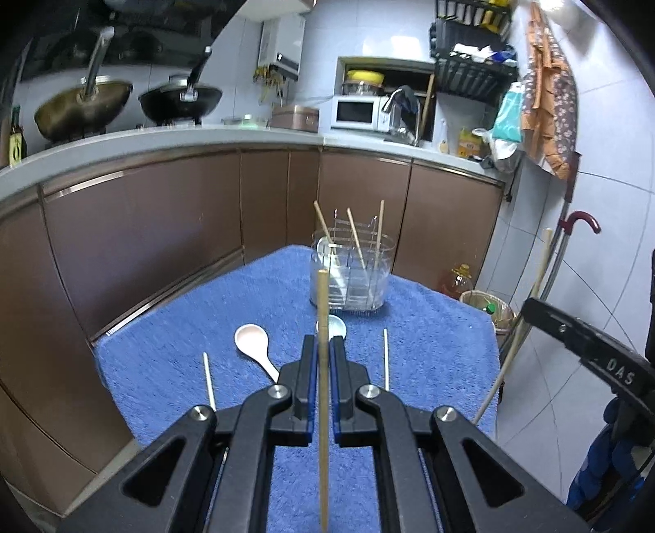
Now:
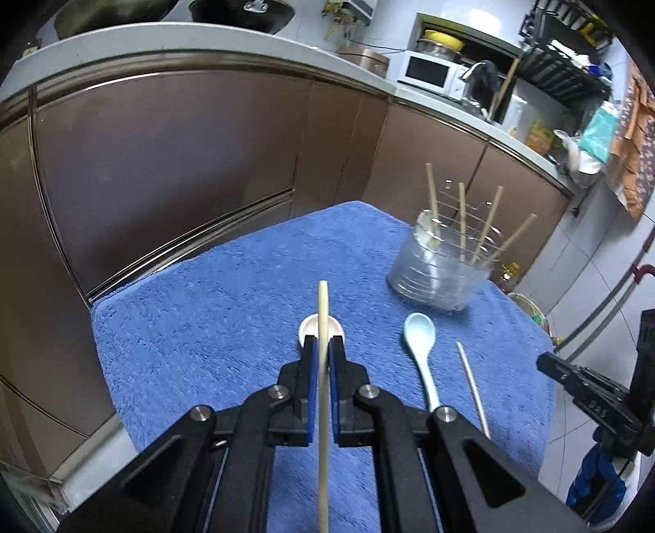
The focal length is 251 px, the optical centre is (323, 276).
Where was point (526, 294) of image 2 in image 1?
[483, 289]
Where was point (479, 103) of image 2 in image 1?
[405, 128]
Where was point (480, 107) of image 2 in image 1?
[406, 132]
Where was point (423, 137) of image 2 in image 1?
[354, 176]
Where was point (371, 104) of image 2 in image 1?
[302, 158]
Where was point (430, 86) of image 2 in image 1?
[360, 124]
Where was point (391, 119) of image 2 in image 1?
[324, 166]
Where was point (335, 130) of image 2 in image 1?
[271, 189]
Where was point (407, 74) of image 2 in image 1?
[338, 118]
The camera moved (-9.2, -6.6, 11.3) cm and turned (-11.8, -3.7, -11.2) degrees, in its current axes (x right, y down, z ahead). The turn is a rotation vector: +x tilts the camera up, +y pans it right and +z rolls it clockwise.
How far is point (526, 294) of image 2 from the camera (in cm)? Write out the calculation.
In image 1: (483, 289)
Lens distortion: too large to triangulate
Depth by eye ≈ 82.8 cm
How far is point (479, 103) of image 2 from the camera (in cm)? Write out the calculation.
In image 1: (405, 128)
Lens distortion: too large to triangulate
Depth by eye ≈ 95.5 cm
